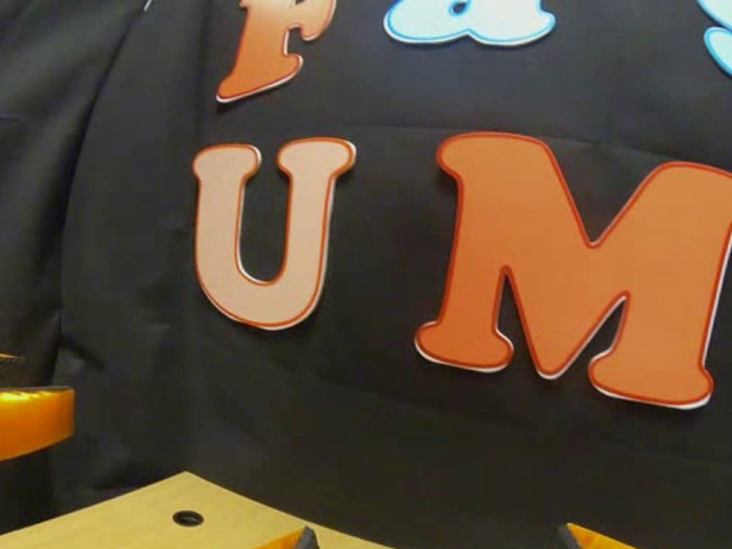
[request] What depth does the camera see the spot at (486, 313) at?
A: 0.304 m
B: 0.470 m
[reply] B
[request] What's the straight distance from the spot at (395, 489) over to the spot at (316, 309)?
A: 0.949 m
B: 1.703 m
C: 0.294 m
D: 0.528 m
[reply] C
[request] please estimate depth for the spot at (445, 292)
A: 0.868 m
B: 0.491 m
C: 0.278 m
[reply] B
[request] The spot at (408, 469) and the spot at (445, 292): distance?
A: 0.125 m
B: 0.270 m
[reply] B
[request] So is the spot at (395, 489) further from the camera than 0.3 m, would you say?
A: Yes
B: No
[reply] A
